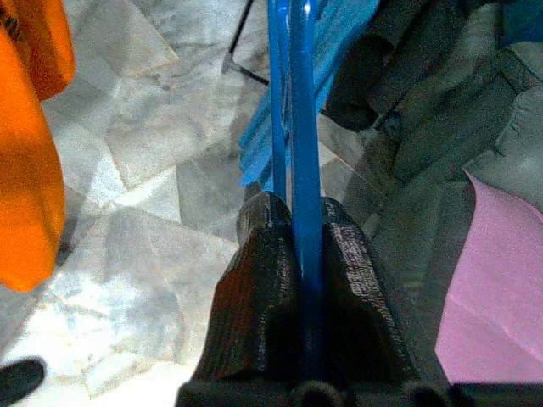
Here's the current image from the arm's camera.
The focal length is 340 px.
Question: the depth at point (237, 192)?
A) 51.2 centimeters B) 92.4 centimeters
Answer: B

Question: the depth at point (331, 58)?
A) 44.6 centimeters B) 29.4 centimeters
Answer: A

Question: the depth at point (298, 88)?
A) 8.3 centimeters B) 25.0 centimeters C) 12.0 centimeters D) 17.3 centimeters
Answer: A

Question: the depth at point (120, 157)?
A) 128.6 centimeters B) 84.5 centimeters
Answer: B

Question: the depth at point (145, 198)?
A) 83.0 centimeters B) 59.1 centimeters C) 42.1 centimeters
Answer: A

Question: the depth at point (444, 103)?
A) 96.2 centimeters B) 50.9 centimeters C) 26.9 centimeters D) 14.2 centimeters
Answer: A

